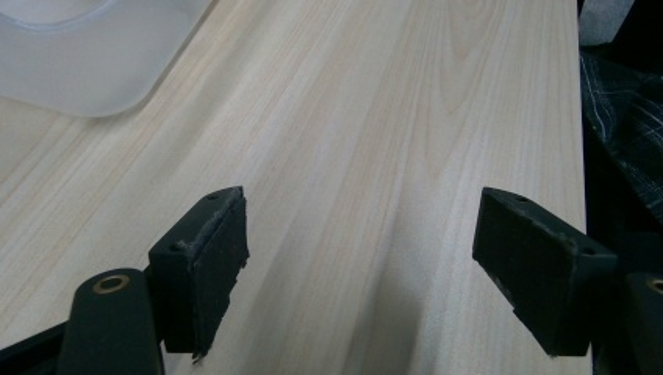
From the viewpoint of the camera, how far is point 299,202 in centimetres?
13.9

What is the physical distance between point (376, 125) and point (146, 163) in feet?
0.34

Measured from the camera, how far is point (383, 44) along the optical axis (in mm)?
188

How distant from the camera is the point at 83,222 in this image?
126 millimetres

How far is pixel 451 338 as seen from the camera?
4.78 inches

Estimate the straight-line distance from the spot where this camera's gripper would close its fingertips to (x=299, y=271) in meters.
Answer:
0.04

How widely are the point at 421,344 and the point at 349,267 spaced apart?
0.120 ft

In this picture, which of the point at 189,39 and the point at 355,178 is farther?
the point at 189,39

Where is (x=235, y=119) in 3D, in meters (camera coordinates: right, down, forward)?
(-0.044, -0.031, 0.154)

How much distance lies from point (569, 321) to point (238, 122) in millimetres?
137

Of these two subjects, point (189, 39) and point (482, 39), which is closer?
point (189, 39)

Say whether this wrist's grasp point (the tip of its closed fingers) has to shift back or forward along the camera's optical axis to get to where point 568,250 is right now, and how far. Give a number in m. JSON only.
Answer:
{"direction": "back", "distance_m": 0.049}

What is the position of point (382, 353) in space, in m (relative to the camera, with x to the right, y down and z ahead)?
(0.017, 0.057, 0.117)

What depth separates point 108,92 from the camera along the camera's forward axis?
0.414 ft

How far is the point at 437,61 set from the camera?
18.6 centimetres

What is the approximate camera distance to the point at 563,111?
17.9cm

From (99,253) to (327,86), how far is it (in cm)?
12.1

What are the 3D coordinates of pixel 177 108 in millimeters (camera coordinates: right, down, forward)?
(-70, -36, 153)

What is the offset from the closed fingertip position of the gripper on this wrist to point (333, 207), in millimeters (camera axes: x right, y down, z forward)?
(-9, 0, 26)

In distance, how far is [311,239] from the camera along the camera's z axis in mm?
133

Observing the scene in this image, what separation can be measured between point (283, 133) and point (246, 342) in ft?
0.28

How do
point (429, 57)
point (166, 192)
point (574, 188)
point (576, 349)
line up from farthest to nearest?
point (429, 57), point (574, 188), point (166, 192), point (576, 349)

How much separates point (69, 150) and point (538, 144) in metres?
0.21

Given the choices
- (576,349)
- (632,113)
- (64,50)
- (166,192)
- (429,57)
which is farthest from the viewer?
(632,113)

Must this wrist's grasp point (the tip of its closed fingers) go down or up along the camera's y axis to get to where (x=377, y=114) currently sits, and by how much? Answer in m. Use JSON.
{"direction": "up", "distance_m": 0.043}

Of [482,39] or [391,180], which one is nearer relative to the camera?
[391,180]

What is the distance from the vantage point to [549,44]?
0.670 feet
